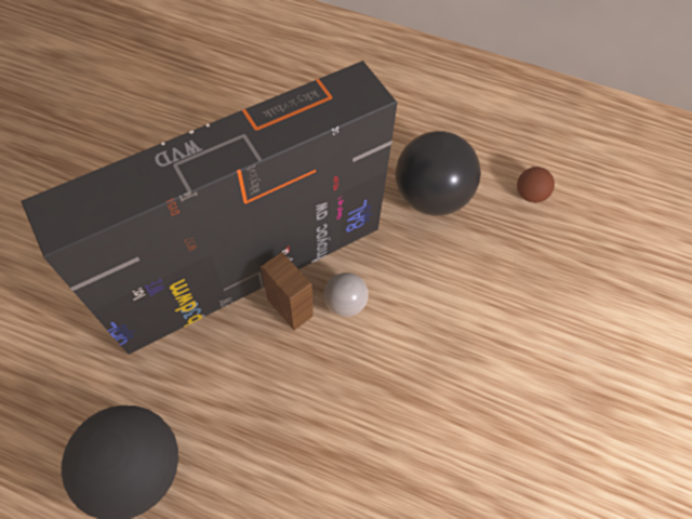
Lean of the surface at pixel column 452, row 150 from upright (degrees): 79°
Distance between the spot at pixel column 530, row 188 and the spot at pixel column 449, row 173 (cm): 8.4 centimetres
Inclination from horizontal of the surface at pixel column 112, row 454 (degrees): 9°
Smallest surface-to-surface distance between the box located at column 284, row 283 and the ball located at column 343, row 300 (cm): 1.0 centimetres
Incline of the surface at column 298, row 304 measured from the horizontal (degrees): 90°
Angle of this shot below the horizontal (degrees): 62°
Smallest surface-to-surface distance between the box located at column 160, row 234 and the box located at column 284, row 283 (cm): 0.8 centimetres
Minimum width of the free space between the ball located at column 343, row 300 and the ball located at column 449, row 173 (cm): 7.3 centimetres
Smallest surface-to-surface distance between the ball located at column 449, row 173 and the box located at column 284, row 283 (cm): 11.0 centimetres
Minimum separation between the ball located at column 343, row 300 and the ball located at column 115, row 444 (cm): 13.4 centimetres
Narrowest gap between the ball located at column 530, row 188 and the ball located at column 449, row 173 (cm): 3.8 centimetres
